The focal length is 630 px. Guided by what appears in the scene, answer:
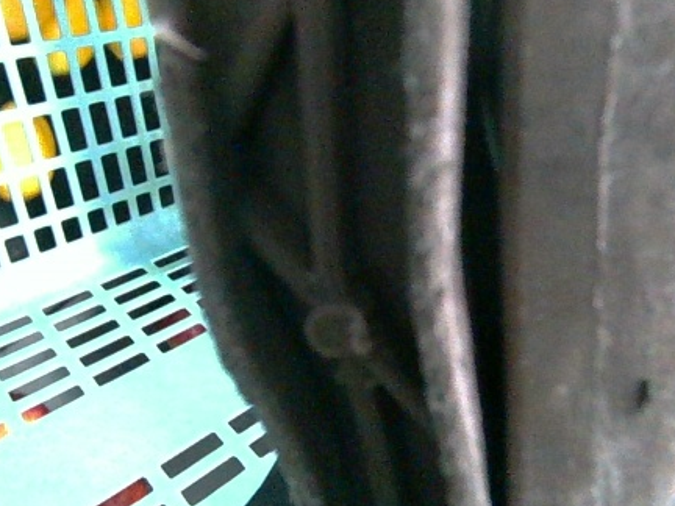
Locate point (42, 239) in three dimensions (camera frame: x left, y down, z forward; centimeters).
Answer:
(14.4, -0.7, 31.2)

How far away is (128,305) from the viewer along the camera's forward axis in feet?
1.02

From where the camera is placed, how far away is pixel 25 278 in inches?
12.11

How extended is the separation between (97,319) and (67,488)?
0.325 ft

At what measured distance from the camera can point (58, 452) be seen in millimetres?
233

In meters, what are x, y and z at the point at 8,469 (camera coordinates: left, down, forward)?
(0.116, 0.076, 0.228)

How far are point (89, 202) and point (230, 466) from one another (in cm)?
16.2

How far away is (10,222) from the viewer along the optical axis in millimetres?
297

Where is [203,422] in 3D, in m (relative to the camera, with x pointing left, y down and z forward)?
(0.050, 0.064, 0.241)

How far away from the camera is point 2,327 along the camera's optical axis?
0.988 feet

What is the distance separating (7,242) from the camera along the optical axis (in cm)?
29.9

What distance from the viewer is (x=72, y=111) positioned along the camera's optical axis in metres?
0.30

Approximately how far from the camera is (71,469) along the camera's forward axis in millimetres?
227

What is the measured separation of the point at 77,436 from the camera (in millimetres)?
239
